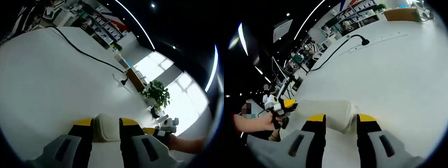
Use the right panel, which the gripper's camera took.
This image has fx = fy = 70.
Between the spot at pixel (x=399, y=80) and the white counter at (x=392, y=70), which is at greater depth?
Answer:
That would be the white counter at (x=392, y=70).
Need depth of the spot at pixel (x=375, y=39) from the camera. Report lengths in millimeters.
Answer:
264 mm, roughly.
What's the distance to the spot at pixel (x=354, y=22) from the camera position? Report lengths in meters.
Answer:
Maybe 3.607 m.
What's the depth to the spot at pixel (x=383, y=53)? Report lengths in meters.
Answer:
Roughly 0.188 m.
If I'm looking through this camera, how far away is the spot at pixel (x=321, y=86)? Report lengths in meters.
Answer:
The spot at pixel (x=321, y=86) sits about 0.303 m away.
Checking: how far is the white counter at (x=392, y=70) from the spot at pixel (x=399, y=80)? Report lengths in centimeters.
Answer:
Close to 3.6 cm.
